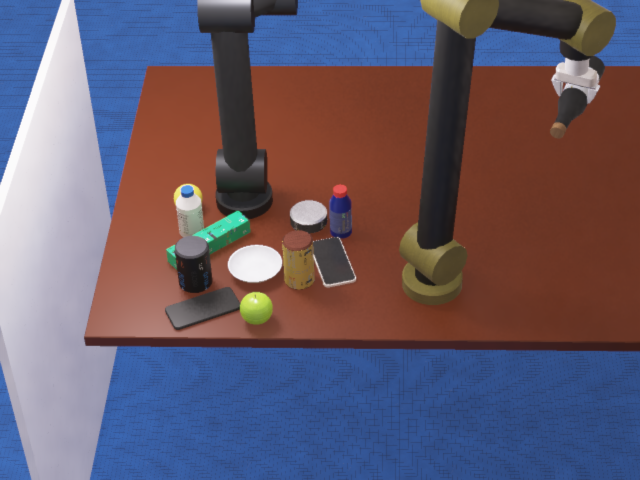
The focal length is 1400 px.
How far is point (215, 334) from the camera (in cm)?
296.4
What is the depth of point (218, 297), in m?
3.036
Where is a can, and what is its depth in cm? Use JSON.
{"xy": [193, 264], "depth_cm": 299.8}
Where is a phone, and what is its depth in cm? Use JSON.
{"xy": [332, 262], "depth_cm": 310.9}
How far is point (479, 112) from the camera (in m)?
3.520
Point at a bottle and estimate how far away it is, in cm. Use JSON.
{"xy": [574, 101], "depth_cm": 298.0}
